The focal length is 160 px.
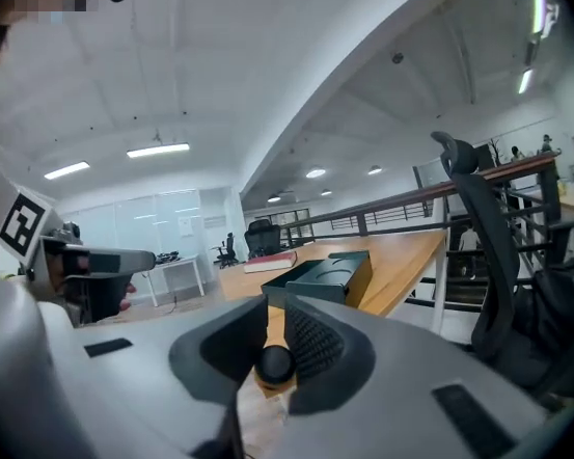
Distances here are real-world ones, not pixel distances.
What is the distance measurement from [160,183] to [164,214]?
0.783m

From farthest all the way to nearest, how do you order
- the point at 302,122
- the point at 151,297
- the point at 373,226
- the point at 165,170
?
the point at 373,226 → the point at 165,170 → the point at 151,297 → the point at 302,122

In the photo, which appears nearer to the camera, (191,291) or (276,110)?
(276,110)

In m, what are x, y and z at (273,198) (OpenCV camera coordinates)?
(-0.489, -1.113, 5.596)

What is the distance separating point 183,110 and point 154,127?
0.808 metres

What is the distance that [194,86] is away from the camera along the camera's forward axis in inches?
72.59

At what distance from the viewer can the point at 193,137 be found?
3074mm

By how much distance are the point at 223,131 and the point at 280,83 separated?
2281 millimetres

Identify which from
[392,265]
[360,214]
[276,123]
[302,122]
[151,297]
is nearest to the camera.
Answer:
[392,265]

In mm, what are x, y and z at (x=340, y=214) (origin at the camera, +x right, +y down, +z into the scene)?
(509, -137, 1436)

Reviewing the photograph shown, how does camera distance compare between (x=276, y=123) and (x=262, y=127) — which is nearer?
(x=276, y=123)

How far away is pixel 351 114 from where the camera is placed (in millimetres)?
3299

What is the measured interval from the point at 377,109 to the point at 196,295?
19.944 ft

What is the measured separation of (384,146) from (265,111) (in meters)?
5.113

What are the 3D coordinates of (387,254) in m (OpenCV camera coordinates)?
(0.410, 0.108, 0.584)

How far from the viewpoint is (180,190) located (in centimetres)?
326.9

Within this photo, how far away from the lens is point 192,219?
344.5cm

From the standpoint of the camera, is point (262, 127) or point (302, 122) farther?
point (262, 127)

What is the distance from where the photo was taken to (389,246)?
0.680 metres

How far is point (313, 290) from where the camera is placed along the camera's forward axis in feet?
1.029

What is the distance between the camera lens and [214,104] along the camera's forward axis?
94.21 inches

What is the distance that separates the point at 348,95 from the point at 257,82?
1.998 metres

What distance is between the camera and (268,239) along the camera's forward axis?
2084 mm
